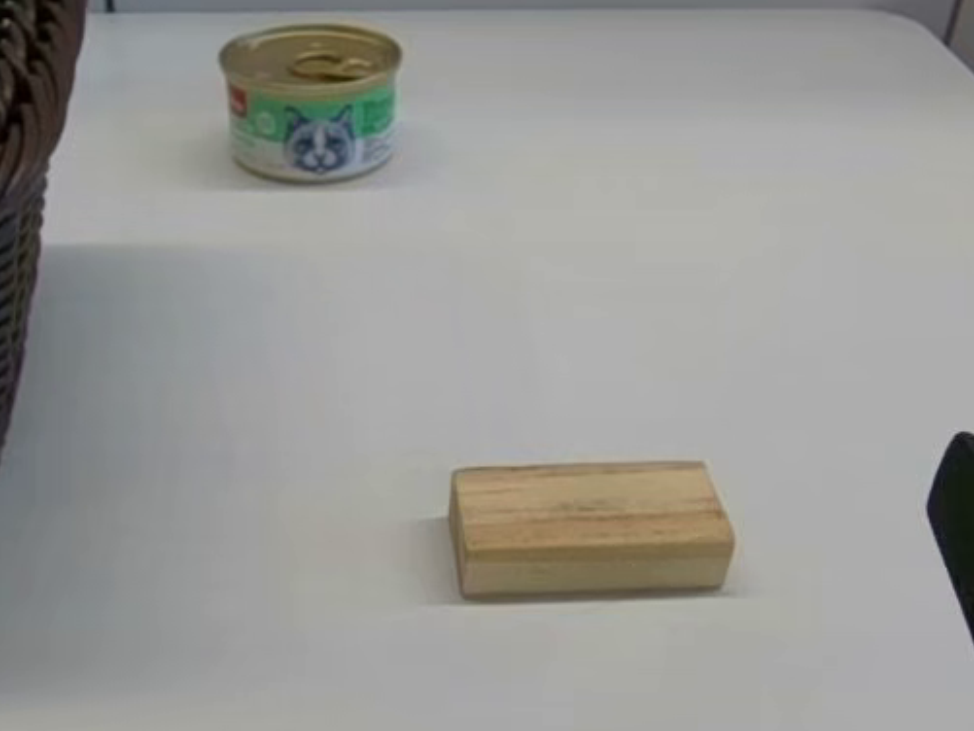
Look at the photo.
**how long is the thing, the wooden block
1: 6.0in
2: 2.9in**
2

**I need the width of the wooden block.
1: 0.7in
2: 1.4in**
2

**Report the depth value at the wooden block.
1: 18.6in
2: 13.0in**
2

